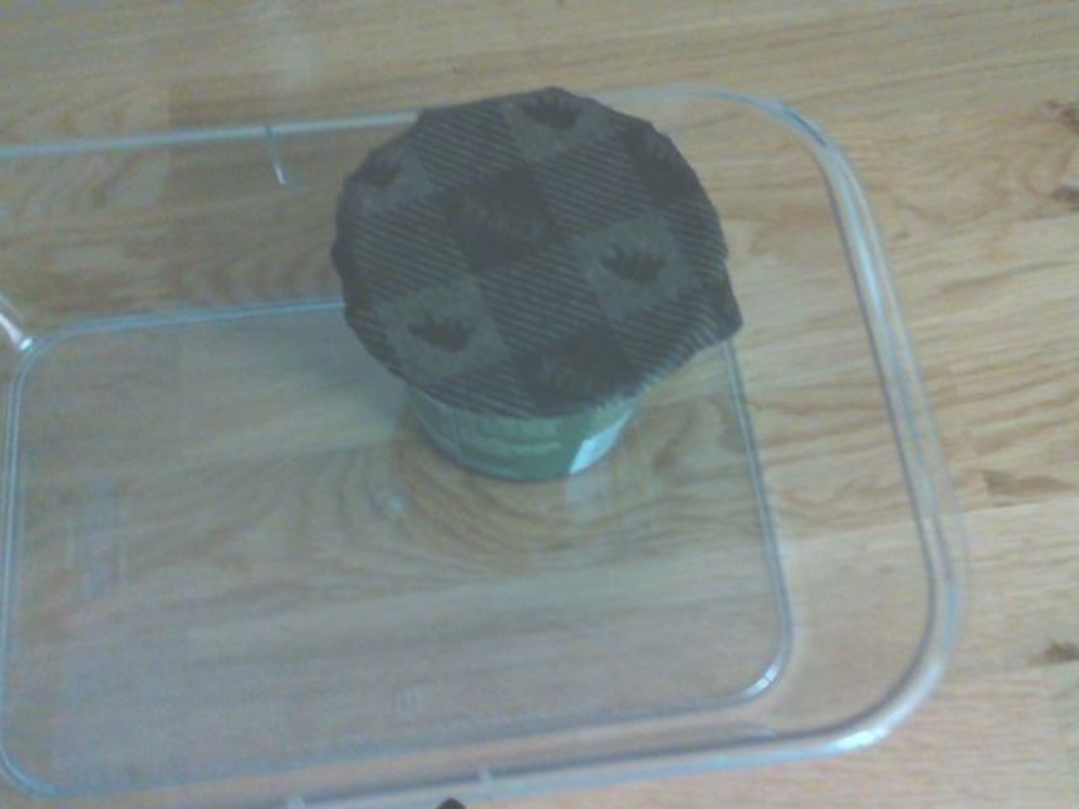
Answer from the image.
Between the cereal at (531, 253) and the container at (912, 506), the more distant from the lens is the container.
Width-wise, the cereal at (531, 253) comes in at 9.2 centimetres.
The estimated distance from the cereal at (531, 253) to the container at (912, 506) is 15.8 centimetres.
